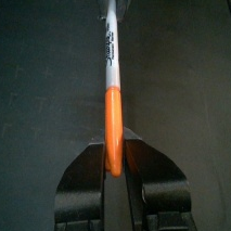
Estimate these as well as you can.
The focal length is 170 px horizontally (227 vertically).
Q: From point <40, 5>, how far is point <212, 167>? (in m)
A: approximately 0.401 metres
Q: How much distance separates the camera from point <194, 115>? (in m)
A: approximately 0.326 metres
Q: distance from camera to point <176, 77>? (in m)
A: approximately 0.343 metres
Q: Range to point <5, 26>? (in m)
A: approximately 0.307 metres
Q: Need depth of point <224, 158> from the camera. (in m)
A: approximately 0.313 metres
